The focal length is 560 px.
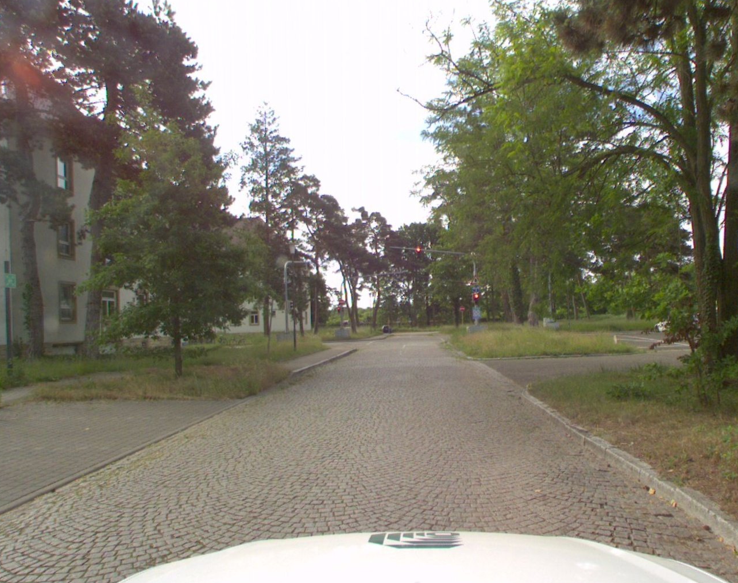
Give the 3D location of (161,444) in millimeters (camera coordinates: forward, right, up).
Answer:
(8264, -3005, -2218)

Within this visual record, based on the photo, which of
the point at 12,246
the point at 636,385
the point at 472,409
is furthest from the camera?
the point at 12,246

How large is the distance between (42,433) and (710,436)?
9.74 metres

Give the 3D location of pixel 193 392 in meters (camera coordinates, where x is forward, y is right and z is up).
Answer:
(13.53, -4.14, -2.39)

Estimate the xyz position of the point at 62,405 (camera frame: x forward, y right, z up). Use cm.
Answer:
(1259, -665, -249)

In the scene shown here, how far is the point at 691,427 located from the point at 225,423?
7.11 metres

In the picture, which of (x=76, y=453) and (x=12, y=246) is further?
(x=12, y=246)

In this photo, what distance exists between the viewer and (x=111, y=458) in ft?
24.7

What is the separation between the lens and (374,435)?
7475 millimetres

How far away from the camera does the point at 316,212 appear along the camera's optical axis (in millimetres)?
59619

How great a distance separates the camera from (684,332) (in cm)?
759

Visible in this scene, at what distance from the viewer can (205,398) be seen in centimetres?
1316

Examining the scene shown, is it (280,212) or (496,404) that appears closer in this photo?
(496,404)

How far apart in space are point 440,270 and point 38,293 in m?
51.6

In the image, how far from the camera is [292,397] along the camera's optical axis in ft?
40.9

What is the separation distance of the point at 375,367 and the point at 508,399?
8.62 metres

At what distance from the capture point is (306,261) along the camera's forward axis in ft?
162

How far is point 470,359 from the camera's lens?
76.2 feet

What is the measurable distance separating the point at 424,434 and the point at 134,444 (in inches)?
170

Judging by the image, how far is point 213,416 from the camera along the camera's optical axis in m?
10.8

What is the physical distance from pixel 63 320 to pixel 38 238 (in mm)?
4506

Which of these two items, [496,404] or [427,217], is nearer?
[496,404]

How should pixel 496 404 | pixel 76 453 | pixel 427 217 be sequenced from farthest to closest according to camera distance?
pixel 427 217 → pixel 496 404 → pixel 76 453
